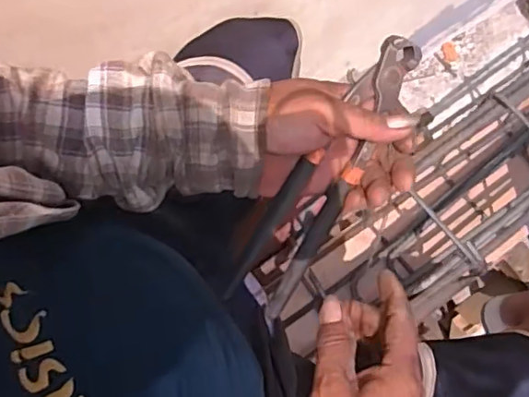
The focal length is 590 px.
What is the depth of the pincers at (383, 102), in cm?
42.6
